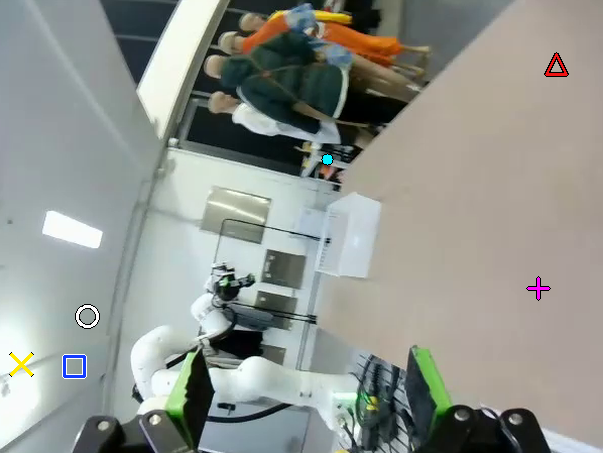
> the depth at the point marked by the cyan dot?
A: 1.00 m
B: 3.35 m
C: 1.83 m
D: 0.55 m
B
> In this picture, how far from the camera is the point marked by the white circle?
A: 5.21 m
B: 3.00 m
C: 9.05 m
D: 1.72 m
B
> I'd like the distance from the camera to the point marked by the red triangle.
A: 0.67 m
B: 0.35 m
B
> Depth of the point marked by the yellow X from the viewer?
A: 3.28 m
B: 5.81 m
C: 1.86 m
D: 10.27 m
C
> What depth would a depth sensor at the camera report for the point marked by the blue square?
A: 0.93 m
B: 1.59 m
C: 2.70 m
C
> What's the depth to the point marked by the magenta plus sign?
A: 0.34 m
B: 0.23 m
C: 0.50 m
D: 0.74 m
A
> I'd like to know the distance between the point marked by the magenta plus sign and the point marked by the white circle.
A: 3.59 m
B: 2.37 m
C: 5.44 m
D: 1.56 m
A
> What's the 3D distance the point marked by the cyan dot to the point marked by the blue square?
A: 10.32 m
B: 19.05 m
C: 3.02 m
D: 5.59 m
C
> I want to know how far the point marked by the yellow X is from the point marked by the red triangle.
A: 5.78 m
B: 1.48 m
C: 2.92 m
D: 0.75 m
C
